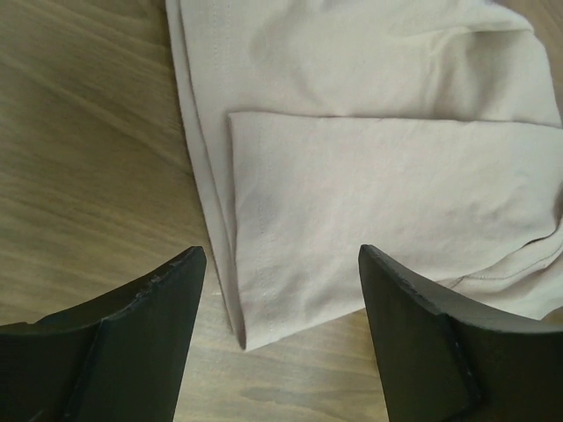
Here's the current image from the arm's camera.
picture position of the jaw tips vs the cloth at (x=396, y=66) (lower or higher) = lower
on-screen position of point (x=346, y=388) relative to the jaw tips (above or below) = below
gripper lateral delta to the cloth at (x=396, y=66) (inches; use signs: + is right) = +3.0
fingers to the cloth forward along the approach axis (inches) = 5.3
